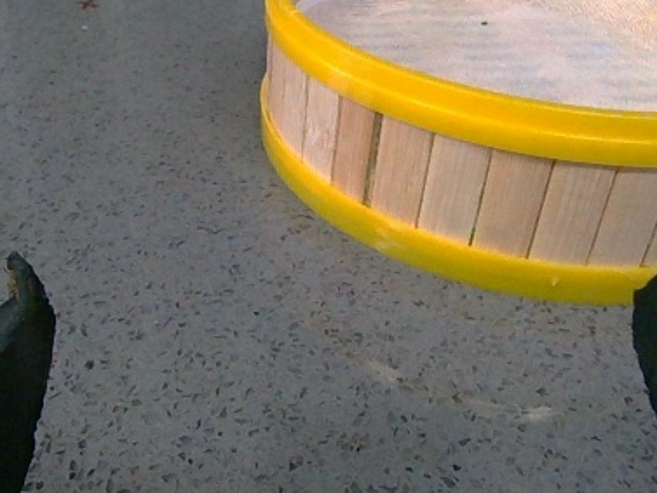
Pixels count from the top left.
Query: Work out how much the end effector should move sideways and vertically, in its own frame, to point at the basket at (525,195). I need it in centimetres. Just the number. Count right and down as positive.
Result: 6.5, 4.1
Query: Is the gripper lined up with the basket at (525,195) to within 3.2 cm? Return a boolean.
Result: False
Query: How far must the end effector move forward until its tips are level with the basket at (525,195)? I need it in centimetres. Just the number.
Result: 9.5
